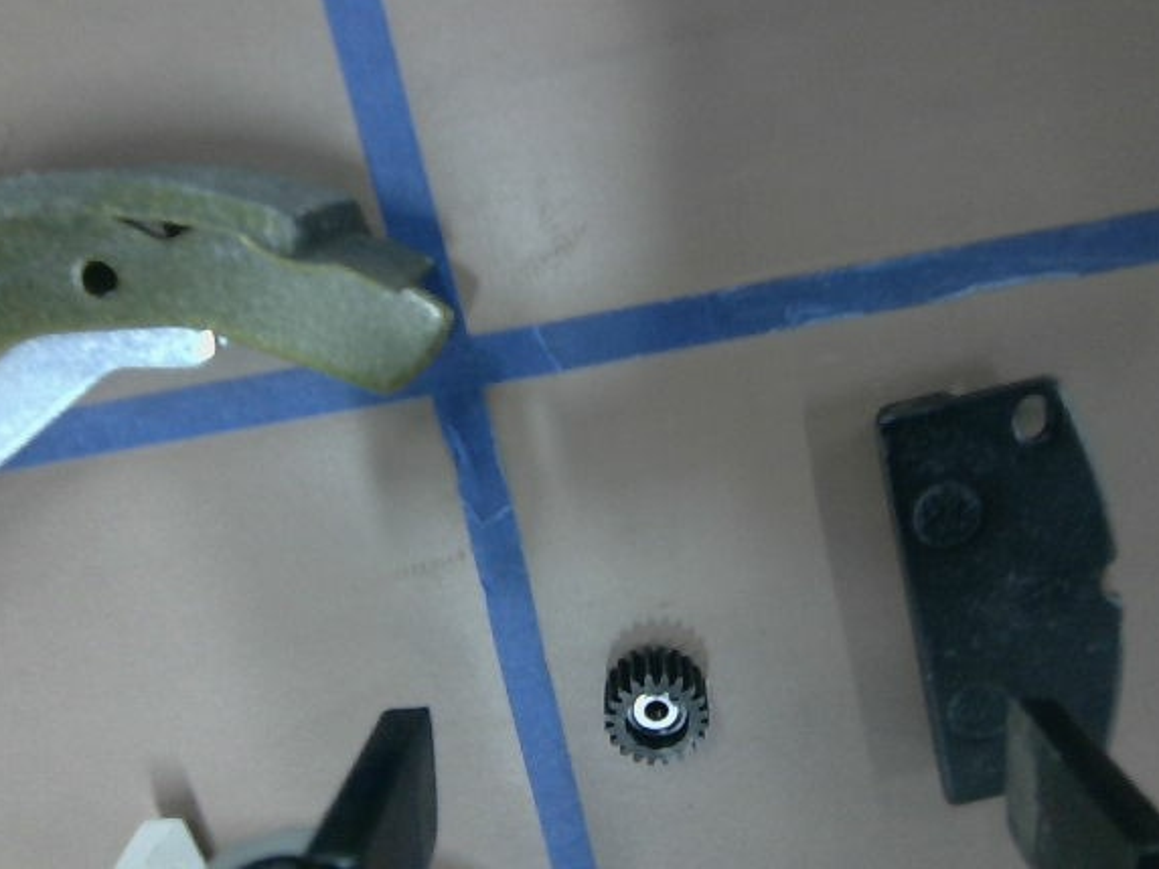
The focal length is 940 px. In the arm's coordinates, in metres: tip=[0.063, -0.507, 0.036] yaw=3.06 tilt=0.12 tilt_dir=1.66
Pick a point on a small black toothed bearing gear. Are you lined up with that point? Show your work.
Small black toothed bearing gear: pixel (657, 691)
Going straight down, the gripper lands at: (698, 618)
Offset right in the image ≈ -0.009 m
Offset up in the image ≈ -0.011 m
Image right, in the arm's axes = (cos(yaw), sin(yaw)) = (cos(3.06), sin(3.06)) = (-0.997, 0.082)
Image up, in the arm's axes = (-sin(yaw), cos(yaw)) = (-0.082, -0.997)
Move = offset right · image right + offset up · image up = -0.009 · (-0.997, 0.082) + (-0.011) · (-0.082, -0.997) = (0.010, 0.010) m
Goal = tip + move = (0.063, -0.507) + (0.010, 0.010) = (0.073, -0.497) m
Length of the move = √(0.010² + 0.010²) = 0.014 m
Lined up (within 0.02 m)? 0.014 < 0.02, so yes
